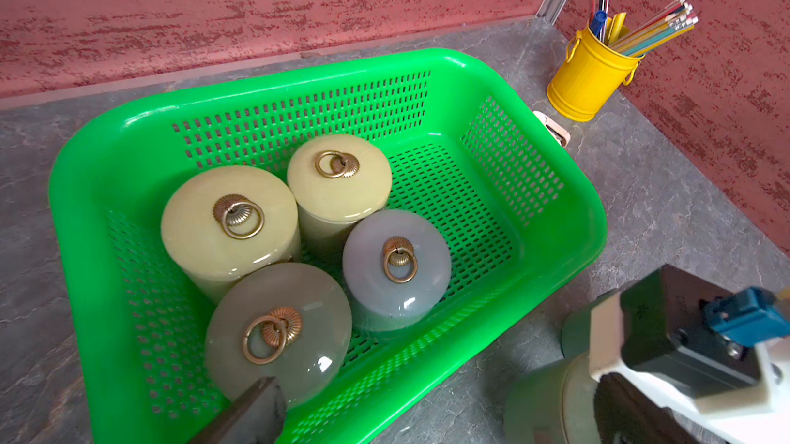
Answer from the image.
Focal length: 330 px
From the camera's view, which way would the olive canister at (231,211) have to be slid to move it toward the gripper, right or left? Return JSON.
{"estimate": "right"}
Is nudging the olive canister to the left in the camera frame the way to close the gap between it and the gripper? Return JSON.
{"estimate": "no"}
